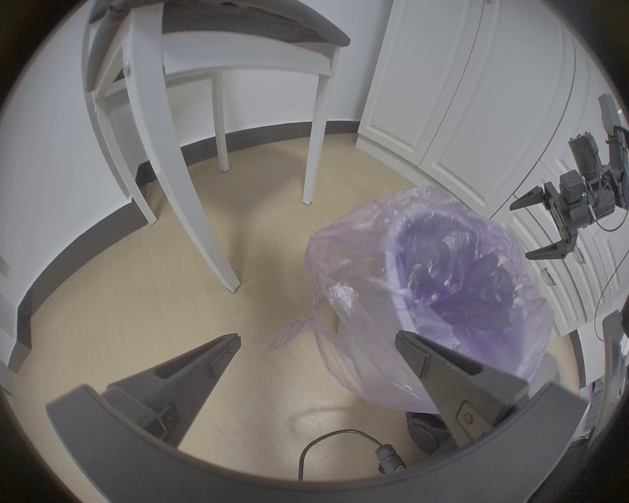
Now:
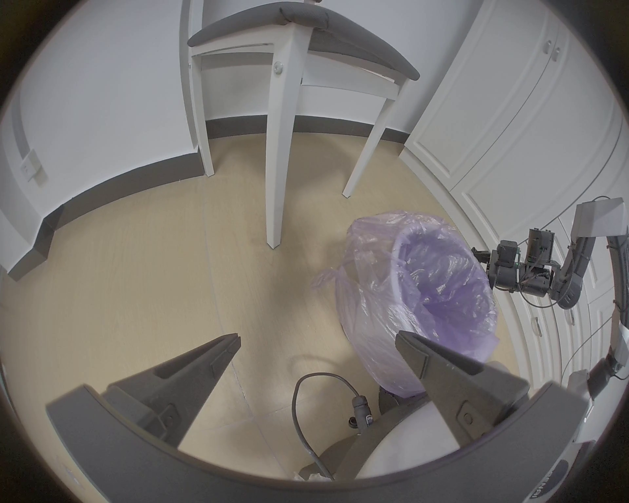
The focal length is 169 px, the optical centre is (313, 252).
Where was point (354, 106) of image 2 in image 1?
[295, 106]
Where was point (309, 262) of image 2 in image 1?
[280, 297]
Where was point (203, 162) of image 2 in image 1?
[141, 211]
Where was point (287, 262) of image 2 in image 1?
[254, 304]
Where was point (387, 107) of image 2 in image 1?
[322, 86]
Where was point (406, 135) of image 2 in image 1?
[357, 122]
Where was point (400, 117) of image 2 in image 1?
[346, 105]
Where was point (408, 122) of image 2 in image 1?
[355, 109]
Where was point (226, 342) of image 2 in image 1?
on the gripper
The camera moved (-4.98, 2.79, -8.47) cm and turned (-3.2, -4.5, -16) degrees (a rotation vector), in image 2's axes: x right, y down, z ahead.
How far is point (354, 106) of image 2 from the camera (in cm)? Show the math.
In image 1: (295, 106)
Lens distortion: too large to triangulate
Depth ~ 72.8 cm
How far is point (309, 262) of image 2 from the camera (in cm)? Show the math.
In image 1: (280, 297)
Lens distortion: small
Corrected for the turn = (280, 297) rotated by (3.2, 4.5, 16) degrees = (284, 278)
Parallax in x = 284 - 309 = -25 px
Pixels from centre = 284 - 313 = -29 px
Depth = (focal length * move right - pixels from centre * move ahead) / parallax = (169 * (-4.98) - (-29) * (-8.47)) / (-25) = (-841.62 - 245.63) / (-25) = -1087.25 / (-25) = 43.5 cm
